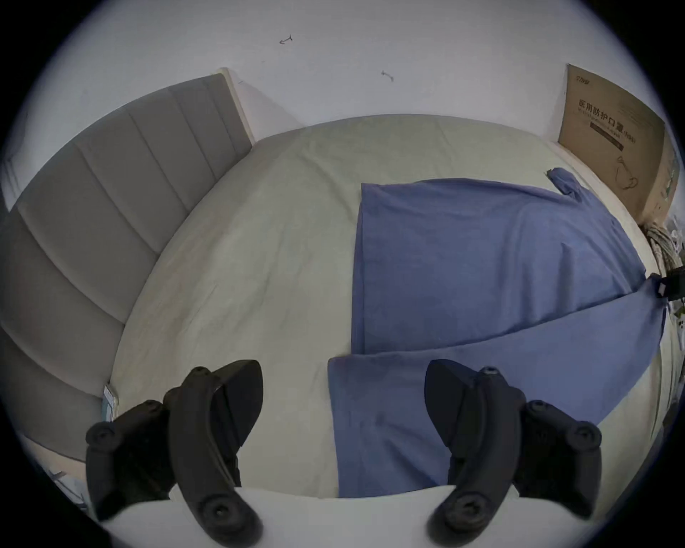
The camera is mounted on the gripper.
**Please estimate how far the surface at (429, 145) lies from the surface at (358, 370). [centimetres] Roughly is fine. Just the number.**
47

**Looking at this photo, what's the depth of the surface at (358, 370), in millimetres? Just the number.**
145

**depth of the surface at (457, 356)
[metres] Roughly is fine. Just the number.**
0.13

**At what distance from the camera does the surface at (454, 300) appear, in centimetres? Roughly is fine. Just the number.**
16

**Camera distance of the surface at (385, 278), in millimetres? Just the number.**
190

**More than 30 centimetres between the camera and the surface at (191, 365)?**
no

